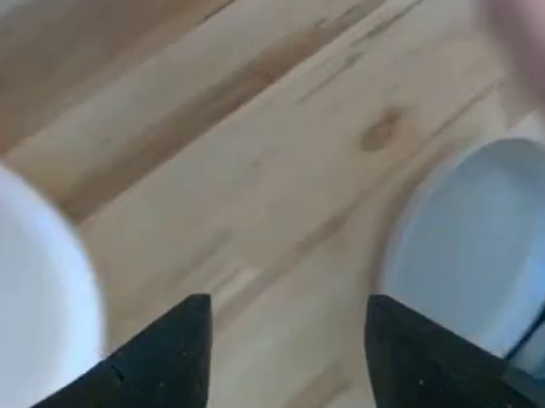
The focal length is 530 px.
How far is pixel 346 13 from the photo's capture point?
288mm

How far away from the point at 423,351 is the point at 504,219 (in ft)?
1.200

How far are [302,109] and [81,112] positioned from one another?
116mm

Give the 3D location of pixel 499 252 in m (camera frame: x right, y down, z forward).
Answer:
(0.175, 0.038, 0.418)

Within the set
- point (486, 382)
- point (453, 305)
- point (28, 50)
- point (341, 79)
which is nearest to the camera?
point (486, 382)

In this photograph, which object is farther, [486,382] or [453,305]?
[453,305]

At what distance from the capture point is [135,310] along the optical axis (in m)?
0.264

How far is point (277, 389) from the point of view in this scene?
33.2 centimetres

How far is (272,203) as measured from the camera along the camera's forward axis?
0.293 metres

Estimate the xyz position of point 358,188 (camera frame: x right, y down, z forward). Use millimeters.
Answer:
(51, -9, 324)

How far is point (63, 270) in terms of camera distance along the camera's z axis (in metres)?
0.230

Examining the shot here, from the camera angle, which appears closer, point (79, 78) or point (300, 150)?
point (79, 78)

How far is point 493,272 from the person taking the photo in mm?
421

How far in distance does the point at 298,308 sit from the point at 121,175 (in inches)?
5.52

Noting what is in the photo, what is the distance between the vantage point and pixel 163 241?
0.865 feet

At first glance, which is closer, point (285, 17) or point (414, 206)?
point (285, 17)

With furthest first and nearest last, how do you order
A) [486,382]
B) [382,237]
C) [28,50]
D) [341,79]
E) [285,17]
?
[382,237] → [341,79] → [285,17] → [28,50] → [486,382]

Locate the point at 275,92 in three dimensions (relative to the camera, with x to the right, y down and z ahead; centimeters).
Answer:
(0.1, -5.7, 27.7)

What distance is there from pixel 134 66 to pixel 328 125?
0.114 meters

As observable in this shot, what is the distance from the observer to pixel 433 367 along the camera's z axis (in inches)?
2.96

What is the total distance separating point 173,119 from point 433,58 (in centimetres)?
17.1

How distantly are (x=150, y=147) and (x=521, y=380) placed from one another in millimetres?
205

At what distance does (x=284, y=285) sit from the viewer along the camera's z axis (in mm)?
313
